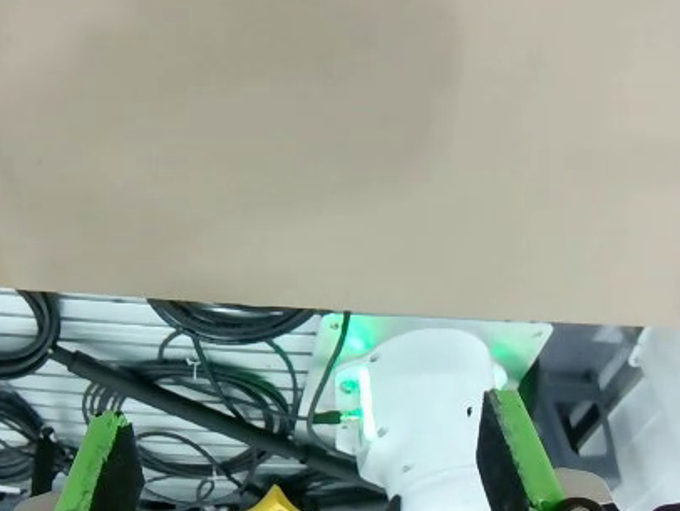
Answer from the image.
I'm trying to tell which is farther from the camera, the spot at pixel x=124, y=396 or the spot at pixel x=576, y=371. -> The spot at pixel x=576, y=371.
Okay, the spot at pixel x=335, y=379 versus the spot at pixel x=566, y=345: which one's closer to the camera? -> The spot at pixel x=335, y=379.
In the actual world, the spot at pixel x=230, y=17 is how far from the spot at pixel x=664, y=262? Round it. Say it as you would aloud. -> Thirty centimetres.
